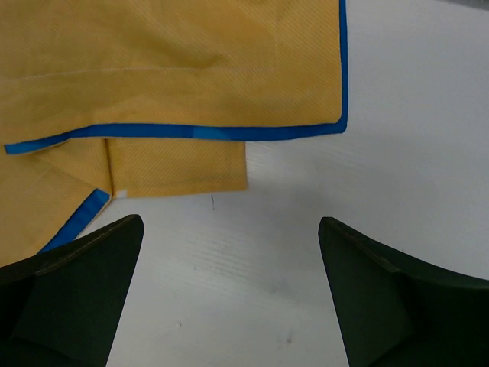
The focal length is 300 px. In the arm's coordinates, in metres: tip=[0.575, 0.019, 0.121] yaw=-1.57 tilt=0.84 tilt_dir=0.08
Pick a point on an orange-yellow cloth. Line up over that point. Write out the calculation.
Orange-yellow cloth: at (202, 63)
Going straight down, the gripper lands at: (245, 203)
Gap right in the image: about -0.032 m
Gap up in the image: about 0.108 m
Image right, in the arm's axes = (cos(yaw), sin(yaw)) = (cos(-1.57), sin(-1.57)) = (0.001, -1.000)
Image up, in the arm's axes = (-sin(yaw), cos(yaw)) = (1.000, 0.001)
Move = gap right * image right + gap up * image up = -0.032 * (0.001, -1.000) + 0.108 * (1.000, 0.001) = (0.108, 0.032) m
New position = tip + move = (0.575, 0.019) + (0.108, 0.032) = (0.683, 0.051) m
Distance to move = sqrt(0.108^2 + 0.032^2) = 0.113 m
Already lined up (within 0.02 m)? 0.113 >= 0.02, so no
